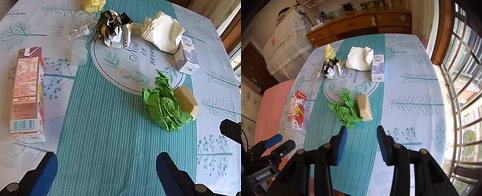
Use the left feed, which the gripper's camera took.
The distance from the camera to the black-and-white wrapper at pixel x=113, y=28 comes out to 11.1 in.
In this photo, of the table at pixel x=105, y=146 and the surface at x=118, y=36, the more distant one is the surface at x=118, y=36.
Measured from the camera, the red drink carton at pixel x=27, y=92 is 7.2 in away.
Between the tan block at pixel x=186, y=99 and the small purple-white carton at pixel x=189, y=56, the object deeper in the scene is the small purple-white carton.
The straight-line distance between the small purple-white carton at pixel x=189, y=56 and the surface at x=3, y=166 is 15.0 in.
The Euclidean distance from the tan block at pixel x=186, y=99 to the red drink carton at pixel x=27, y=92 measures 9.1 in.
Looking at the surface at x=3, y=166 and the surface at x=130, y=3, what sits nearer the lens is the surface at x=3, y=166.
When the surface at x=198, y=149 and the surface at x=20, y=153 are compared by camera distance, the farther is the surface at x=198, y=149.
